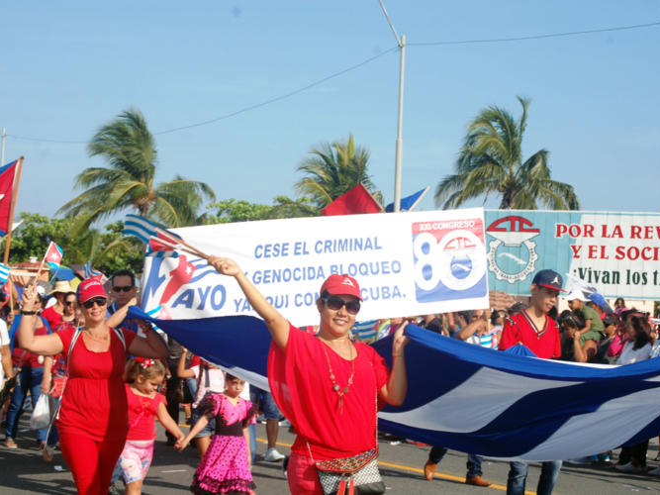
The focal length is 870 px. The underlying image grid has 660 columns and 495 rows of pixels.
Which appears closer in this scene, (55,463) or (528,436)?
(528,436)

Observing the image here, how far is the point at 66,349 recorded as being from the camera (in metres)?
5.77

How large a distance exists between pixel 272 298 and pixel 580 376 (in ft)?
10.1

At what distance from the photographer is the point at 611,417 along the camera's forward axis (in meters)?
5.06

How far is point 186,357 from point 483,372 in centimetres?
576

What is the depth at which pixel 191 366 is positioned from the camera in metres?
10.1

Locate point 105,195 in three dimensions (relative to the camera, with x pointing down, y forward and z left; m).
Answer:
(-2.07, 34.68, 8.96)

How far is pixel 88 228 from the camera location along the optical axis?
34.4 metres

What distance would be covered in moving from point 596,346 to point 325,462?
9.35m

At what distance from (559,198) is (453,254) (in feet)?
88.1

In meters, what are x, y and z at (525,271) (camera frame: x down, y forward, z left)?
(0.65, 23.26, -5.27)

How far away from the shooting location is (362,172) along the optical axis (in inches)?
1339

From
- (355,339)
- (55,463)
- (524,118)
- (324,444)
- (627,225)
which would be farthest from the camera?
(524,118)

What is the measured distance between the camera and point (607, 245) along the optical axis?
75.5ft

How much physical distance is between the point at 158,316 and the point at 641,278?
59.9 feet

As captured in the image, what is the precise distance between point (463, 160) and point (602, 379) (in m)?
30.3

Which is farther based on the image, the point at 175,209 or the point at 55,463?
the point at 175,209

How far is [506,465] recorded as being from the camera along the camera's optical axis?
10425 millimetres

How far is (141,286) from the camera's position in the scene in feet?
24.1

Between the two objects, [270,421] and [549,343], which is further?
[270,421]

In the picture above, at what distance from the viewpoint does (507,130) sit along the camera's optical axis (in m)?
34.0

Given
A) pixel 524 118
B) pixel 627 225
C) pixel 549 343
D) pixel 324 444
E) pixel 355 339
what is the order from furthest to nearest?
1. pixel 524 118
2. pixel 627 225
3. pixel 355 339
4. pixel 549 343
5. pixel 324 444

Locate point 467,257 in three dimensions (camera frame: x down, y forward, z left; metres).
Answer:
(0.09, 7.52, -1.19)
